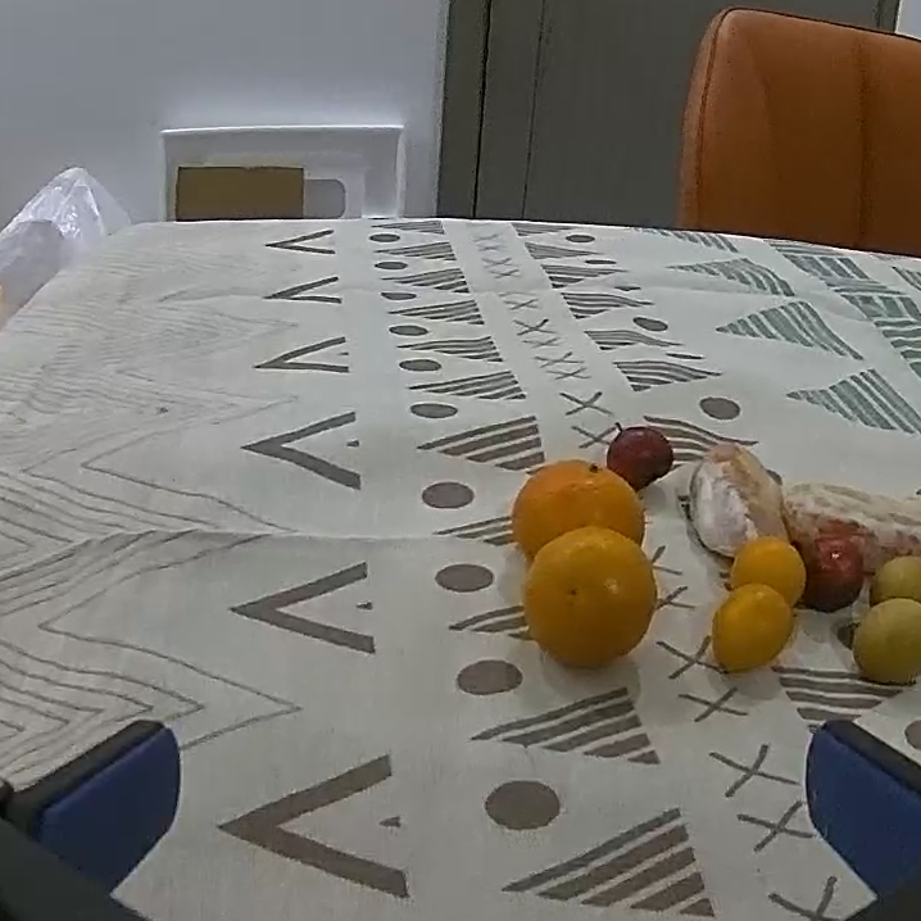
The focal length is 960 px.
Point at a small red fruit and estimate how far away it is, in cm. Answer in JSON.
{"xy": [638, 441], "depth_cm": 35.5}
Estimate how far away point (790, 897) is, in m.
0.213
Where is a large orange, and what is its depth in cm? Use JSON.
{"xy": [588, 598], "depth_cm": 26.6}
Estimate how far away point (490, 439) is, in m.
0.372
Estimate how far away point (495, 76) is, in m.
1.673
